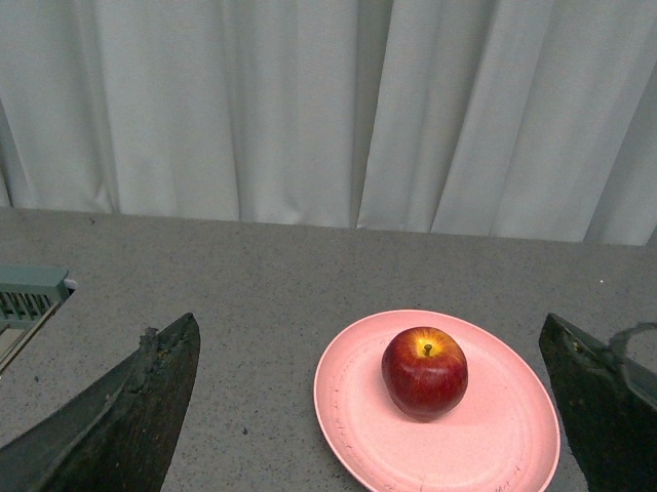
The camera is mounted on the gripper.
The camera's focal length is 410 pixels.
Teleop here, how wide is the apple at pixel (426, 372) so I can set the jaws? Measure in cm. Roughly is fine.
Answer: About 8 centimetres.
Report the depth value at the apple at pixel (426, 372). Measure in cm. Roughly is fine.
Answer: That's 35 centimetres.
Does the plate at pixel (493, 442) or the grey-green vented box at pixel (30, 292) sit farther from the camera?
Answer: That's the grey-green vented box.
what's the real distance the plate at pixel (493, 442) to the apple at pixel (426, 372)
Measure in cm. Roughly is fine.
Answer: ~10 centimetres
